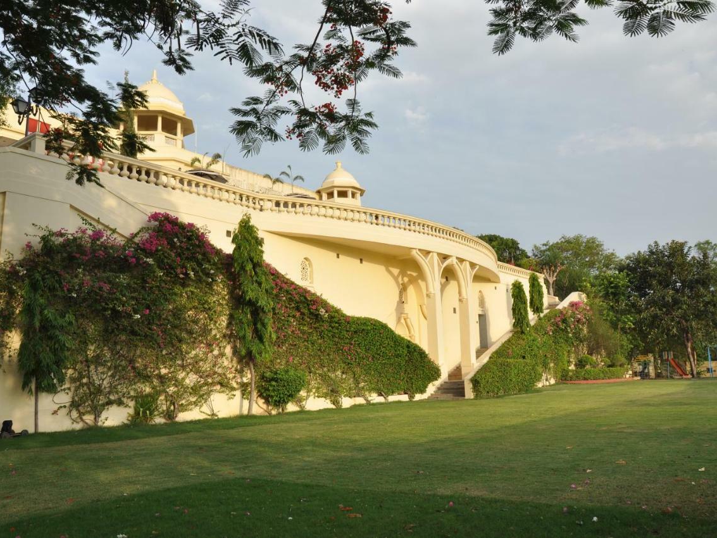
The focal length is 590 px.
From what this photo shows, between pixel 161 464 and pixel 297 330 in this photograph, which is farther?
pixel 297 330

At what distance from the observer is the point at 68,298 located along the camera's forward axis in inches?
460

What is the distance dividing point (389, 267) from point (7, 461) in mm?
16463

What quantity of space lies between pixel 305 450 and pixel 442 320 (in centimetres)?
1608

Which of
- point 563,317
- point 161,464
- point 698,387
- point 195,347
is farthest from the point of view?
point 563,317

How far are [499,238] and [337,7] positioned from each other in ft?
172

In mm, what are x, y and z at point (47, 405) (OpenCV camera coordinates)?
(-6091, 2672, 11522)

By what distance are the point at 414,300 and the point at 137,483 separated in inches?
727

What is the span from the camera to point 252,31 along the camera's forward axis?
4.59 meters

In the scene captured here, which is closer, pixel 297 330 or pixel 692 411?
pixel 692 411

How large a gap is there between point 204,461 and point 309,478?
196 cm

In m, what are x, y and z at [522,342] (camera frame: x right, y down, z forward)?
(7.12, 3.20, 25.74)

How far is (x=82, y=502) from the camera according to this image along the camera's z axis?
5535 millimetres

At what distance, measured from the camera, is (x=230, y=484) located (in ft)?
20.1

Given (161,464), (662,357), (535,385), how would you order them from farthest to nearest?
1. (662,357)
2. (535,385)
3. (161,464)

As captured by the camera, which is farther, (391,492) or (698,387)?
(698,387)

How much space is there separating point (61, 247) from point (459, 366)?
696 inches

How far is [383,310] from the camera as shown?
22.6 metres

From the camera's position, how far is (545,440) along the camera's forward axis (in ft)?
28.3

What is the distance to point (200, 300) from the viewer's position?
47.7 feet

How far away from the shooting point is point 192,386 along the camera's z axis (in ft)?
46.5

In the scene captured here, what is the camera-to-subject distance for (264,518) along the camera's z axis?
4.83m

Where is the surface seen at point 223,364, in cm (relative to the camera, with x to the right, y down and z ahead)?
(-344, 245, 1505)
